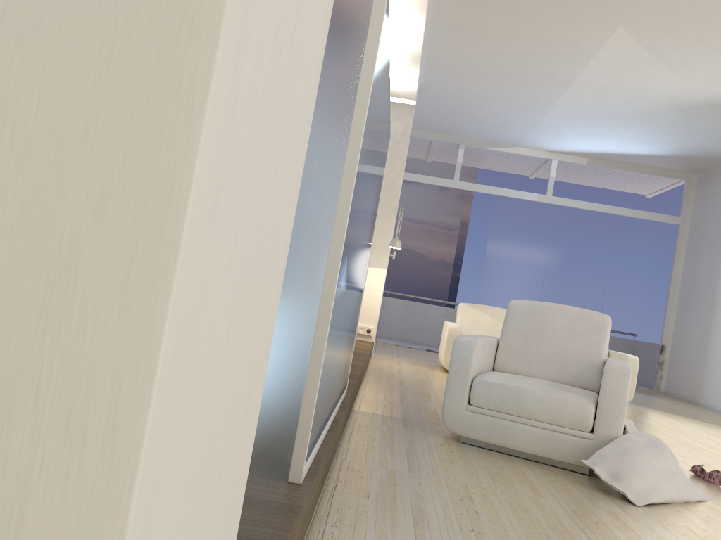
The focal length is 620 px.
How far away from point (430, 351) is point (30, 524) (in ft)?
32.9

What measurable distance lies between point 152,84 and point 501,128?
9.60 meters

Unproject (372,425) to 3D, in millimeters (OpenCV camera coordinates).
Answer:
(64, 857, 3433)

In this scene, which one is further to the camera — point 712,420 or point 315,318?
point 712,420

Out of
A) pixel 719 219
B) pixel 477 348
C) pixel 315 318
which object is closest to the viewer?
pixel 315 318

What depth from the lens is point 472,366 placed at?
3.40 meters

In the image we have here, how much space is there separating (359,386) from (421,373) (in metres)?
2.22

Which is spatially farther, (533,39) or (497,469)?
(533,39)

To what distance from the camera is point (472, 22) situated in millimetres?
6243

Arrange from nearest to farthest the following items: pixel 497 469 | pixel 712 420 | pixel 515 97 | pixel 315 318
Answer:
pixel 315 318
pixel 497 469
pixel 712 420
pixel 515 97

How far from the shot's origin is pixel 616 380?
3.11m

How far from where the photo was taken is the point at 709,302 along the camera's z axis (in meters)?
9.03

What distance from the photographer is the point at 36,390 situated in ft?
1.20

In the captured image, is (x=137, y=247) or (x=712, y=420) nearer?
(x=137, y=247)

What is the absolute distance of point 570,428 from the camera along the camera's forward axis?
10.4 ft

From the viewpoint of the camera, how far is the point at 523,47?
6595mm

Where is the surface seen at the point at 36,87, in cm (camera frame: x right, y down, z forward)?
(-19, -11, 38)

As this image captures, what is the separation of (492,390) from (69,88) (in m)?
3.17

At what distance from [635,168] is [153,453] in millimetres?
11002

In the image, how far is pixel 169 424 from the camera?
1.30 ft

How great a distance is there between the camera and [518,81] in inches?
296

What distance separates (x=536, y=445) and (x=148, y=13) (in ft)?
10.5

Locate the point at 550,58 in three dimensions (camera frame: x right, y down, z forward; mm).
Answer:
(2059, -2287, 6750)
